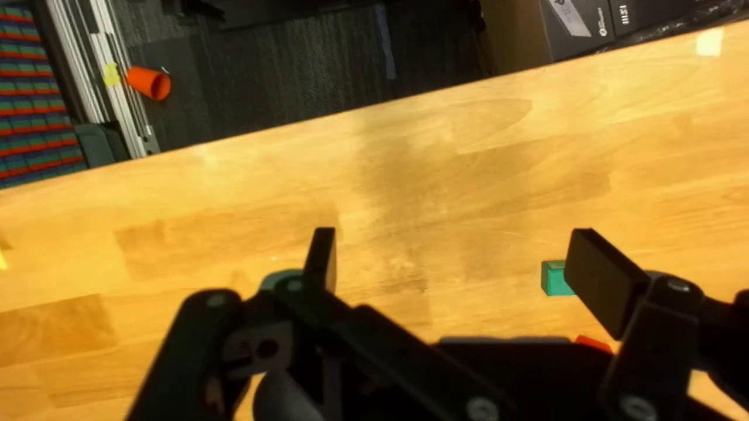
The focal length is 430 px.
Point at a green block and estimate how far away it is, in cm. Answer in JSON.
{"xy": [555, 287], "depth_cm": 48.5}
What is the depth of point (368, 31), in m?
1.170
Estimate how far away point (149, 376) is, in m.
0.083
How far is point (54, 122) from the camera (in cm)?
105.9
